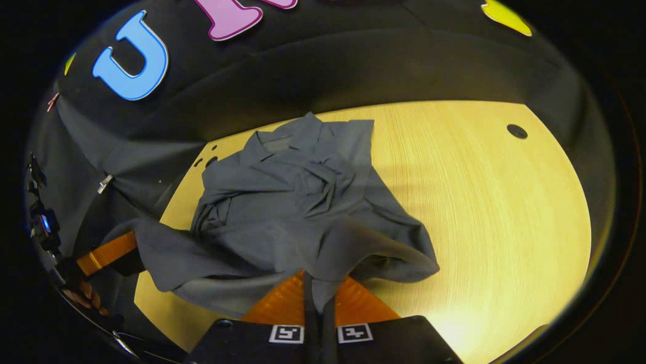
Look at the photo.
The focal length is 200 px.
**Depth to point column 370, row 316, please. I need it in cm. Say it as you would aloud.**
Eight centimetres.

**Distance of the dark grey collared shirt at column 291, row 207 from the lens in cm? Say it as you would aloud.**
Thirty-five centimetres.

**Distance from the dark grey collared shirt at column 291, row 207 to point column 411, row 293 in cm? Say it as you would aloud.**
Twenty-five centimetres.

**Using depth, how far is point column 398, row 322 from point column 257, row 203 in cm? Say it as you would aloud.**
Thirty-six centimetres.

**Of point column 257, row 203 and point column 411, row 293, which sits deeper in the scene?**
Point column 257, row 203.

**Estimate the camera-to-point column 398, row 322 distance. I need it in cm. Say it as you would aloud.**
Six centimetres.

